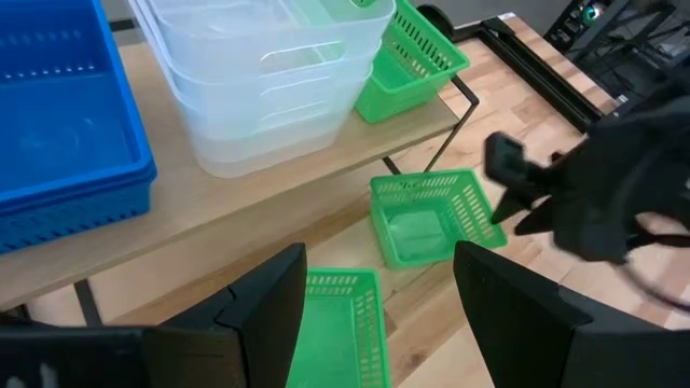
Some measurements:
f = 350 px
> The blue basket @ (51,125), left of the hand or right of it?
Left
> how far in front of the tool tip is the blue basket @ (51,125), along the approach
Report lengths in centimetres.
14.5 cm
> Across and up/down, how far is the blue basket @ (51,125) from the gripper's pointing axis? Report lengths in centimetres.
Left 21.7 cm / up 2.1 cm
